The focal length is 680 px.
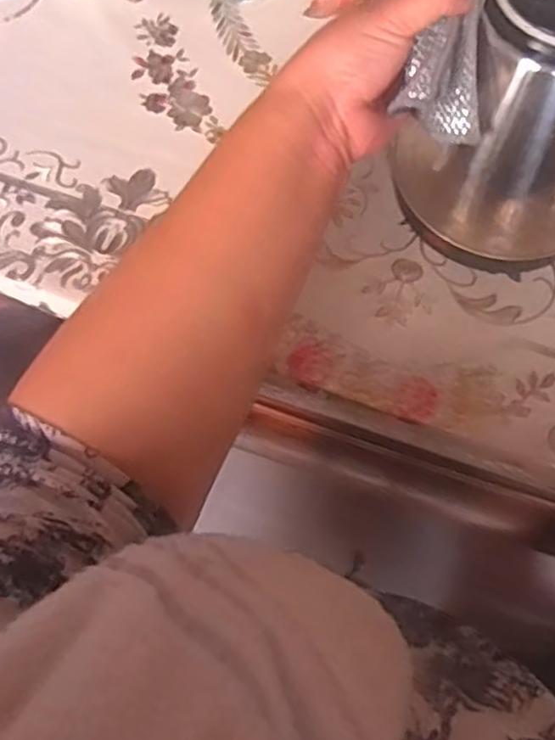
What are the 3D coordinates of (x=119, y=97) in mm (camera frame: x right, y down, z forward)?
(-125, -217, 529)

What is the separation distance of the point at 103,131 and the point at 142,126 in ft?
0.10

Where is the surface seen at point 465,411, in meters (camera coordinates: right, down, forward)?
(0.123, 0.026, 0.442)

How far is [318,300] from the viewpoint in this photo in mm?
468

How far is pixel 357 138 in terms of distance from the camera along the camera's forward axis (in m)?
0.35

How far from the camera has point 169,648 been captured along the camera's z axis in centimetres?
22.3

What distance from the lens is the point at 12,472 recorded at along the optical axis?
0.980ft

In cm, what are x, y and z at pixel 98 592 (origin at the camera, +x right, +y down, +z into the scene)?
(-5.7, 7.1, 23.8)

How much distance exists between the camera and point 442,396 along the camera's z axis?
0.45 m

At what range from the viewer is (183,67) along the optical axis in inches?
21.19

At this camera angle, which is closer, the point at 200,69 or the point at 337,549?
the point at 200,69

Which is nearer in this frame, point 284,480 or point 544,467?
point 544,467

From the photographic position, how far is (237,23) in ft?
1.80

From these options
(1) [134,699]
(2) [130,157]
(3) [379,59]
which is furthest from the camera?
(2) [130,157]

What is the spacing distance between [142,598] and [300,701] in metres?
0.06

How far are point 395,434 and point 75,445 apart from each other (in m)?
0.22

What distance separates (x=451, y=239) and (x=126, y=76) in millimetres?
293

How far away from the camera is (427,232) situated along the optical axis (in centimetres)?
46.9

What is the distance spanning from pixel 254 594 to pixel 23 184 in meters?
0.37

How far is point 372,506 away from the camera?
915 millimetres

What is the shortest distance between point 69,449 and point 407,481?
644mm

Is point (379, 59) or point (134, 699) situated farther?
point (379, 59)

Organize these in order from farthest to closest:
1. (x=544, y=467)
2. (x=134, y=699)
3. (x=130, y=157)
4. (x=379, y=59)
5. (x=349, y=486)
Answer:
(x=349, y=486), (x=130, y=157), (x=544, y=467), (x=379, y=59), (x=134, y=699)
